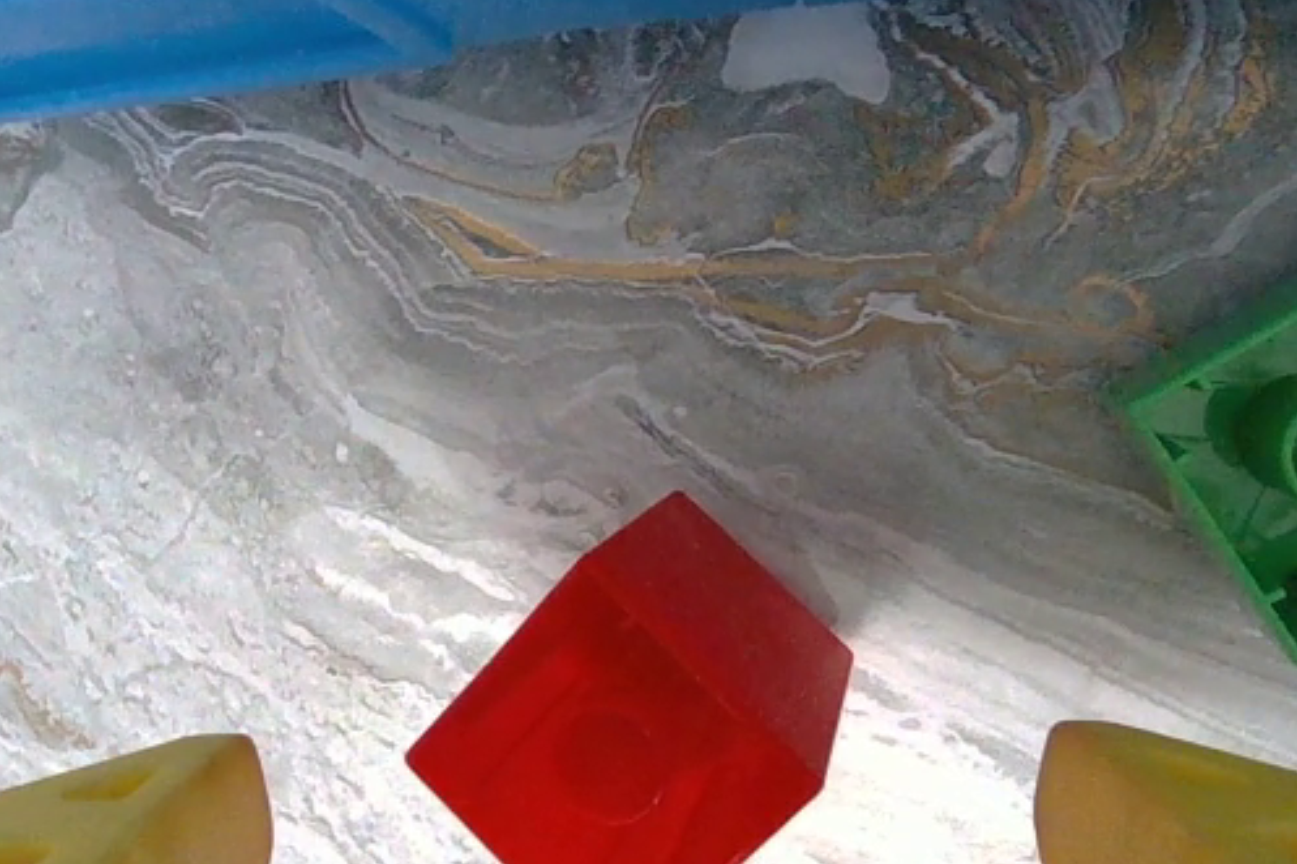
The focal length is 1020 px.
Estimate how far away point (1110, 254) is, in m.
0.123
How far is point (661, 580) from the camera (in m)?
0.110
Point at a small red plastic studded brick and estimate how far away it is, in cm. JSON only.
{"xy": [648, 726], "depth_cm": 10.2}
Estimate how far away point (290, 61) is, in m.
0.121
